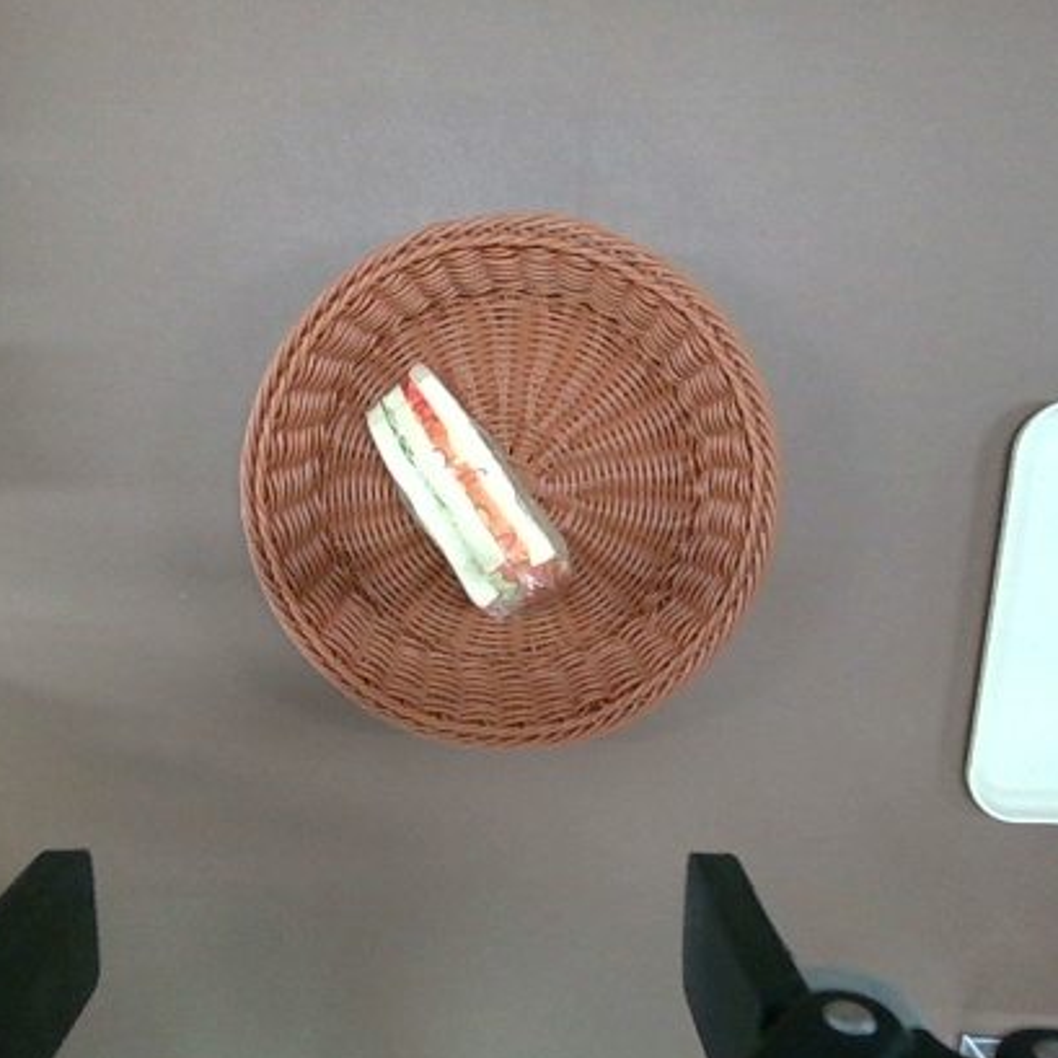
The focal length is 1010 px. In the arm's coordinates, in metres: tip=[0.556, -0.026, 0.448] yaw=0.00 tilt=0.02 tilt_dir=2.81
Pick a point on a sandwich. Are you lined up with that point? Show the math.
Sandwich: pixel (466, 492)
Going straight down, the gripper lands at: (456, 546)
Error right in the image ≈ 0.005 m
Error up in the image ≈ 0.025 m
Image right, in the arm's axes = (cos(yaw), sin(yaw)) = (cos(0.00), sin(0.00)) = (1.000, 0.000)
Image up, in the arm's axes = (-sin(yaw), cos(yaw)) = (0.000, 1.000)
Move = error right · image right + error up · image up = 0.005 · (1.000, 0.000) + 0.025 · (0.000, 1.000) = (0.005, 0.025) m
Target = tip + move = (0.556, -0.026) + (0.005, 0.025) = (0.561, -0.001) m
Length of the move = √(0.005² + 0.025²) = 0.025 m
Lined up (within 0.02 m)? 0.025 ≥ 0.02, so no
